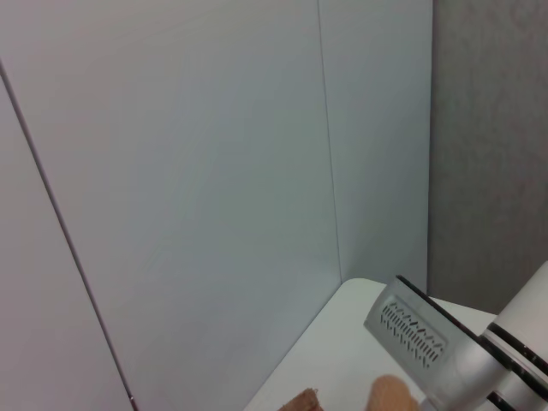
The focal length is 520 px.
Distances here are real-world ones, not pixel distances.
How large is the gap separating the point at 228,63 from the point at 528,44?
0.540 m

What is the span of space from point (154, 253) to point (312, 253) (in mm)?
283

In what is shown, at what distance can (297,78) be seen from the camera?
581 mm

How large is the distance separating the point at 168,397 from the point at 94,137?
269 mm

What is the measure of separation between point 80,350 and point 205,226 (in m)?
0.157

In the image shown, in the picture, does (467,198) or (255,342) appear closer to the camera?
(255,342)

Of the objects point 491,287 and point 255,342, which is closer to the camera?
point 255,342

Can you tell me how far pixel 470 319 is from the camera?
2.324 feet

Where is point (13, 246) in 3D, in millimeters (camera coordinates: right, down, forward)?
(-169, 25, 348)

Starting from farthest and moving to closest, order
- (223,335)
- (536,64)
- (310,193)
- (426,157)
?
1. (426,157)
2. (536,64)
3. (310,193)
4. (223,335)

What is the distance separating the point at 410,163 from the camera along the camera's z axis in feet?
2.995

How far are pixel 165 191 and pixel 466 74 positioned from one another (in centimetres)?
62.3

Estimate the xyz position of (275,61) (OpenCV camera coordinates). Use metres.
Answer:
(0.007, -0.152, 0.543)

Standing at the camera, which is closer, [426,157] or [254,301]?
[254,301]

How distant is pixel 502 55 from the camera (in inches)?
32.35

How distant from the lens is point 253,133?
21.08 inches

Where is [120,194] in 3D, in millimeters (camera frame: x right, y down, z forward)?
(-116, -10, 412)

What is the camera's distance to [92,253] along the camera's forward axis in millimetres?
401

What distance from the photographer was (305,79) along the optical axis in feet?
1.951

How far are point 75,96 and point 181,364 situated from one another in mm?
280

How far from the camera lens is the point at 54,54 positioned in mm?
346

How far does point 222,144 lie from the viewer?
50.0 centimetres

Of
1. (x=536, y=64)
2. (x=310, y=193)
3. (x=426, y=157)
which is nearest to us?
(x=310, y=193)
